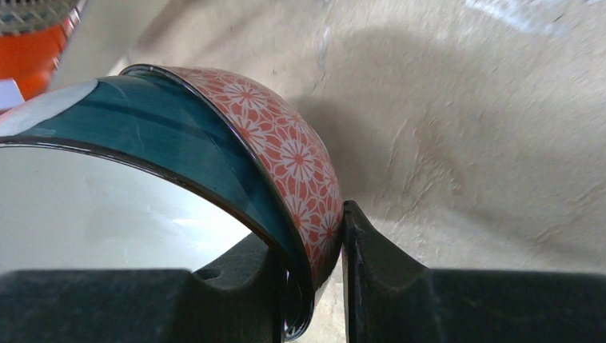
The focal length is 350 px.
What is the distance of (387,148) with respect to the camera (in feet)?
0.507

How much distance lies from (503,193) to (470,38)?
57 mm

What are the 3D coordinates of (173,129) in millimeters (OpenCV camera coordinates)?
(-33, -11, 90)

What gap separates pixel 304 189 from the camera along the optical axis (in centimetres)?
10.4

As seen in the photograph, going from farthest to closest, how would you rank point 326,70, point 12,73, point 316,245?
point 12,73
point 326,70
point 316,245

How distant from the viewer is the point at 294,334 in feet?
0.391

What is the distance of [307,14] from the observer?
0.159 metres

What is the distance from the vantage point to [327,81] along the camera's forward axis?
16.4 centimetres

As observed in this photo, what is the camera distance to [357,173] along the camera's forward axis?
0.171 m

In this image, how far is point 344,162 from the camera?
6.90 inches

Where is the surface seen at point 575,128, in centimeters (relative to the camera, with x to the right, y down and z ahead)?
(8.5, -1.3, 10.3)

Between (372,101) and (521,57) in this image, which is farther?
(372,101)

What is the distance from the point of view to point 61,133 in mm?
82

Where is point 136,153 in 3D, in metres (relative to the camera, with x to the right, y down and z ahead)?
(-0.038, -0.004, 0.082)

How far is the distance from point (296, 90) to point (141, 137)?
0.107 meters

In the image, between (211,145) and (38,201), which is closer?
(211,145)

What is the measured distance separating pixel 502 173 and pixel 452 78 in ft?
0.130

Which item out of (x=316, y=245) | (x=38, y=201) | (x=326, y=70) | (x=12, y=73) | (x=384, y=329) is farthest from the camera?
(x=12, y=73)

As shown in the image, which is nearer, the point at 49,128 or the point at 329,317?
the point at 49,128

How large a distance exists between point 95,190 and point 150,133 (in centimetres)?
7.4

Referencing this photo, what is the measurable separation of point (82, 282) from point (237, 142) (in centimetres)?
6.5

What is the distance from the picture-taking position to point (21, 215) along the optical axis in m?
0.126

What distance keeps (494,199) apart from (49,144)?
0.459ft
